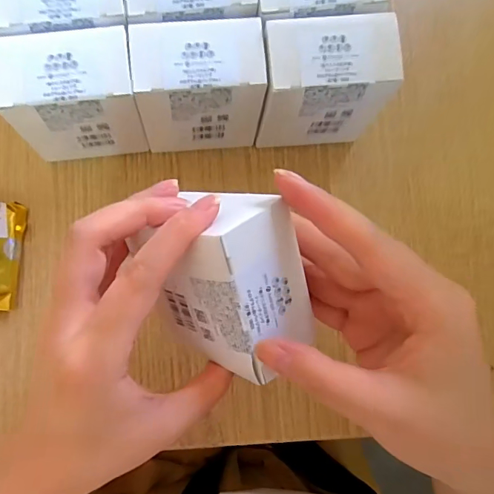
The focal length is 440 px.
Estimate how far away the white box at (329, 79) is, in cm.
28.4
